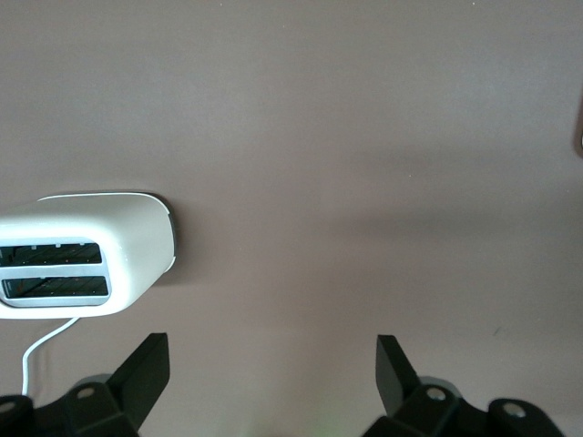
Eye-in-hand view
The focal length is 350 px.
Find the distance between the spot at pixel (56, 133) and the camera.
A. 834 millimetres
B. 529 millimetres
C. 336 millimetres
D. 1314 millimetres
B. 529 millimetres
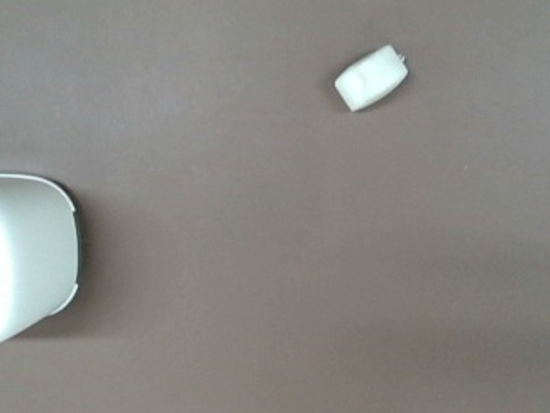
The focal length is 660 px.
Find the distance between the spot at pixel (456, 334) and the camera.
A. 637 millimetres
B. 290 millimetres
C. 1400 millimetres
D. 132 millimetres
A. 637 millimetres
